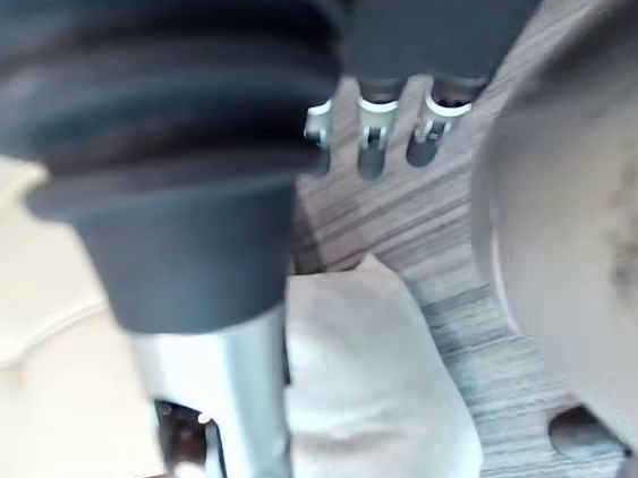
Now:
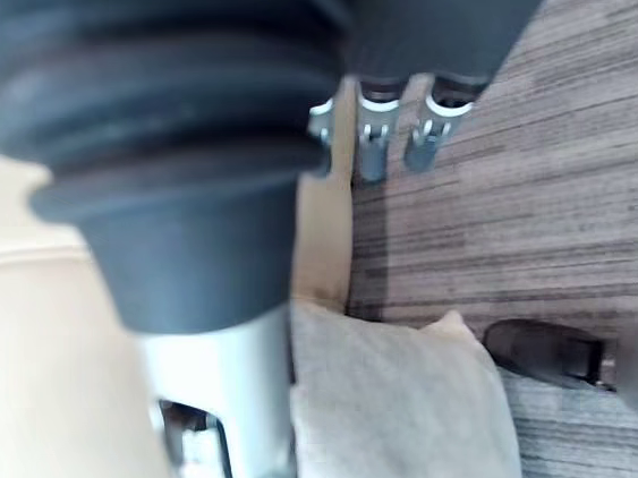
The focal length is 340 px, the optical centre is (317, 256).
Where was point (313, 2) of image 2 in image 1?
on the gripper
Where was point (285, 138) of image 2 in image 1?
on the gripper
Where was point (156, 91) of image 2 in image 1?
on the gripper
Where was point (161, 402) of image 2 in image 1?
on the gripper
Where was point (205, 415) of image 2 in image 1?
moved
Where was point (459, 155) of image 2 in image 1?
hidden
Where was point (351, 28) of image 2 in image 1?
on the gripper
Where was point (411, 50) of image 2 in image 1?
on the gripper
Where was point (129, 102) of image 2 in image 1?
on the gripper
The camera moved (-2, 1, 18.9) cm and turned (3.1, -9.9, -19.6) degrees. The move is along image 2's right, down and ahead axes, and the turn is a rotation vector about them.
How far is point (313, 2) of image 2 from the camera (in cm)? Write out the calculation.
In image 1: it moves with the camera, so can't triangulate
Estimated depth: about 5.0 cm
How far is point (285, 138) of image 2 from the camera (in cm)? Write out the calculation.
In image 1: it moves with the camera, so can't triangulate
Estimated depth: about 6.0 cm
